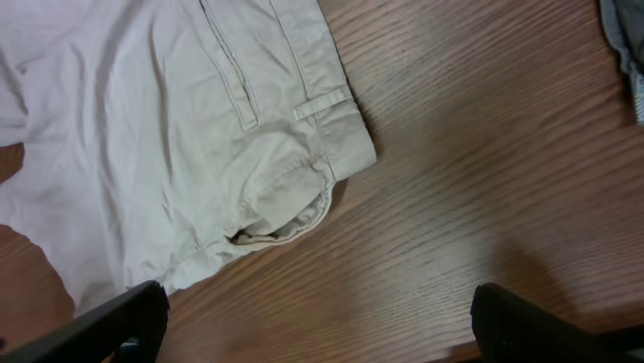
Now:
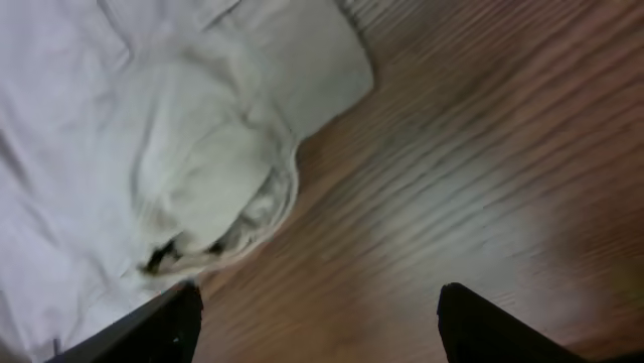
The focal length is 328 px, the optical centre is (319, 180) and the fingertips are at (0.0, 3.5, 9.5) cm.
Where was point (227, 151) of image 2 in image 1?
[300, 180]
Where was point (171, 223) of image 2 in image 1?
[254, 214]
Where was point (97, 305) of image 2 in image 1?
[186, 261]
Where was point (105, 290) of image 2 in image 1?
[196, 252]
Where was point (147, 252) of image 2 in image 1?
[235, 229]
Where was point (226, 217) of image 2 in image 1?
[290, 215]
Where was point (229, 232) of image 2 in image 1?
[284, 226]
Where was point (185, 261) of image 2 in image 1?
[256, 239]
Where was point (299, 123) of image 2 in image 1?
[338, 173]
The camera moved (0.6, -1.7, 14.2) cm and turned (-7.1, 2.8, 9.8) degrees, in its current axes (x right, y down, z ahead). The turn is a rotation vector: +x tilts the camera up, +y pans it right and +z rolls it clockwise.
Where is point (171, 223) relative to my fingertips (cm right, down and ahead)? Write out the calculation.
Same point in image 1: (254, 214)
Lens distortion: small
Corrected for the turn = (254, 214) rotated by (7.1, -2.8, -9.8) degrees = (241, 186)
Disparity in x = 241 − 171 = 70 px
Pixels from centre = 241 − 319 = -78 px
Depth = (focal length × move right − pixels from centre × move ahead) / disparity = (328 × 0.6 − (-78) × 14.2) / 70 = (196.8 − (-1107.6)) / 70 = 1304.4 / 70 = 18.6 cm
Right of the camera = (x − centre x) × depth / focal length = (171 − 319) × 18.6 / 328 = -8.4 cm
Down from the camera = (y − centre y) × depth / focal length = (223 − 180) × 18.6 / 328 = 2.4 cm
Offset = (right, down, depth) − fingertips = (-8.4, 2.4, 18.6) − (0.0, 3.5, 9.5) = (-8.4, -1.1, 9.1) cm
Between the fingers? no
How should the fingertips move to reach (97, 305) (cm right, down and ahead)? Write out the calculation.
Same point in image 1: (186, 261)
Lens distortion: small
Corrected for the turn = (186, 261) rotated by (7.1, -2.8, -9.8) degrees = (183, 243)
Disparity in x = 183 − 97 = 86 px
Pixels from centre = 183 − 319 = -136 px
Depth = (focal length × move right − pixels from centre × move ahead) / disparity = (328 × 0.6 − (-136) × 14.2) / 86 = (196.8 − (-1931.2)) / 86 = 2128 / 86 = 24.7 cm
Right of the camera ≈ -16.9 cm
Down from the camera ≈ 9.6 cm
Offset = (right, down, depth) − fingertips = (-16.9, 9.6, 24.7) − (0.0, 3.5, 9.5) = (-16.9, 6.1, 15.2) cm
Between the fingers? no
